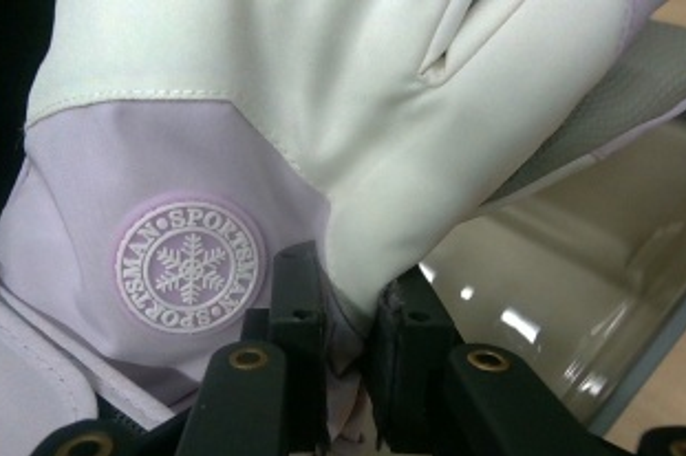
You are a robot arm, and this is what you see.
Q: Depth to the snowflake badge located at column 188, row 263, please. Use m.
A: About 0.085 m.
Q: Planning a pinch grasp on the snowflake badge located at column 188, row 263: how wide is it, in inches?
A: About 1.0 in.
